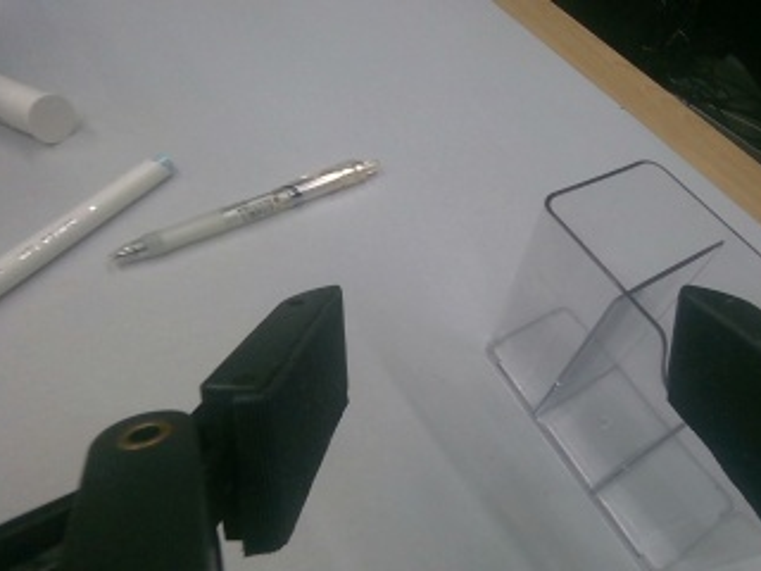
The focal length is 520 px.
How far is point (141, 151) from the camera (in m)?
0.294
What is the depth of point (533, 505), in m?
0.217
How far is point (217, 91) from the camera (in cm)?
33.8
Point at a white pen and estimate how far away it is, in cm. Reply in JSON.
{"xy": [343, 174], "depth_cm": 30.3}
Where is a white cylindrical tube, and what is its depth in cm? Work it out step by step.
Pixel: (36, 113)
Edges: (2, 123), (17, 81)
Size in pixels = sqrt((17 - 2)^2 + (123 - 81)^2) = 45 px
True size ≈ 2.4 cm
Distance = focal length * true size / size in pixels = 520 * 2.4 / 45 = 27.7 cm
